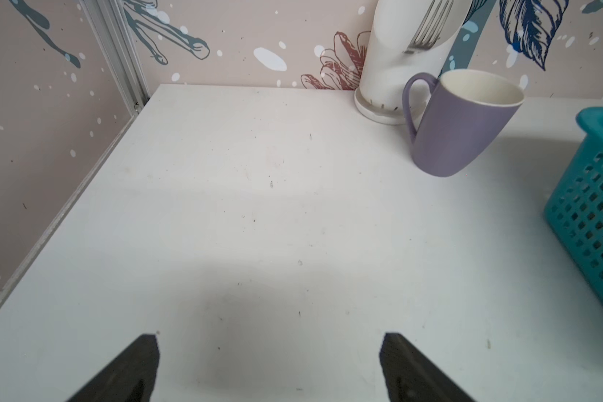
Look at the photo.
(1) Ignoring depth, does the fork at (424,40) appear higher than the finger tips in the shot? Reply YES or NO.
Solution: YES.
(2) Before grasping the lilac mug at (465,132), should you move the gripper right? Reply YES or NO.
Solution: YES
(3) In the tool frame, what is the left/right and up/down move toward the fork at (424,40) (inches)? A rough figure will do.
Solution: 7 in right and 5 in up in the gripper's frame.
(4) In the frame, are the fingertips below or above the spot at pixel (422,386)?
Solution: The fingertips appear above the spot at pixel (422,386) in the frame.
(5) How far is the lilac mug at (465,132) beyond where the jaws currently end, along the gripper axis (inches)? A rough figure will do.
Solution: Something like 8 in.
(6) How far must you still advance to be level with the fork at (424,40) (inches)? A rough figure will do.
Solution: About 10 in along the axis.
